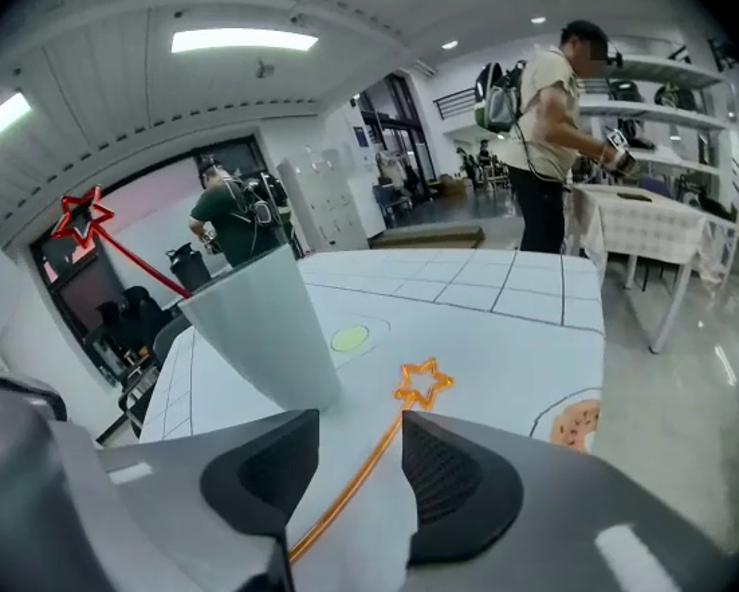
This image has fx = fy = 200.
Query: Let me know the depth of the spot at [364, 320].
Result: 25.7 cm
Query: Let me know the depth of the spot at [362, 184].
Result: 320.3 cm
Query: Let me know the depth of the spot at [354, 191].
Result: 310.7 cm
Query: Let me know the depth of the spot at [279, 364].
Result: 11.1 cm
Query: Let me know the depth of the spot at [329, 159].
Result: 270.3 cm
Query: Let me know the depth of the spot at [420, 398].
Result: 13.7 cm
